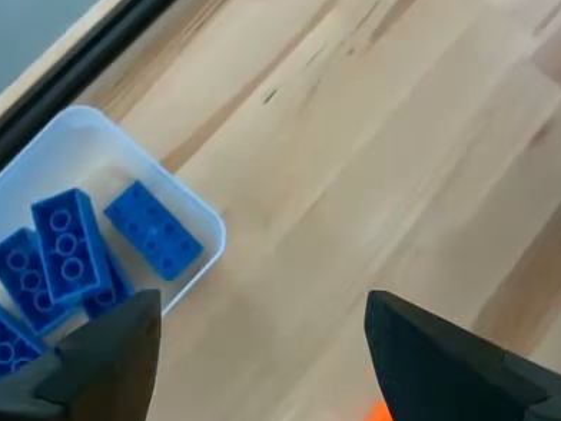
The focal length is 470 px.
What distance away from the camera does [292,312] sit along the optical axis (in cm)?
32.0

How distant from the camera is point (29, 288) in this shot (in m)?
0.278

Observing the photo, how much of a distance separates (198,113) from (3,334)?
202mm

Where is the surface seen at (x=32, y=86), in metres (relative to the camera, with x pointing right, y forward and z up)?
(-0.178, 0.318, 0.089)

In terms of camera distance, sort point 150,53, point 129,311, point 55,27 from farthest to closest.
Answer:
point 55,27
point 150,53
point 129,311

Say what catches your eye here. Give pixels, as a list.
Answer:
- clear tray [183,206]

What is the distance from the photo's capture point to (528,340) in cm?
33.4

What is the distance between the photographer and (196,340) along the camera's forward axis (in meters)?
0.307

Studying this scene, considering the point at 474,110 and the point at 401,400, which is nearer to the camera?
the point at 401,400

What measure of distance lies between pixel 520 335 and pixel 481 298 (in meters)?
0.035

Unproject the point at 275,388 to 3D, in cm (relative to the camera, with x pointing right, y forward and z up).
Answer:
(-0.4, 30.7, -12.0)

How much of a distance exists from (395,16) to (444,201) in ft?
0.497

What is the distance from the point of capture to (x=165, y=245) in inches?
11.67

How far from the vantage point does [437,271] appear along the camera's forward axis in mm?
338

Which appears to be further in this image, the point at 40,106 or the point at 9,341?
the point at 40,106

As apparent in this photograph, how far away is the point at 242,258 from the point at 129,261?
7.9 cm

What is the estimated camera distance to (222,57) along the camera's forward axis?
1.173 feet

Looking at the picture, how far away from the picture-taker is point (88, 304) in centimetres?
27.3
